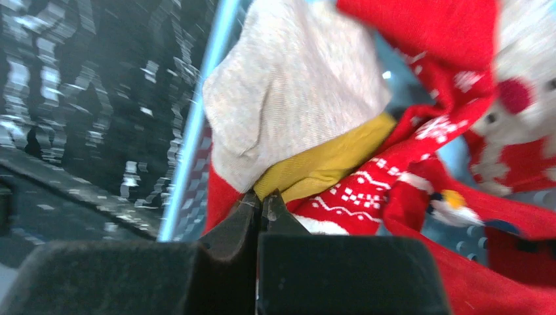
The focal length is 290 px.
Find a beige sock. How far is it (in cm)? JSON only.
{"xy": [295, 98], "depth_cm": 12.5}
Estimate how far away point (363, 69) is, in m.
0.142
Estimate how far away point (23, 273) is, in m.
0.031
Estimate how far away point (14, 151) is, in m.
0.290
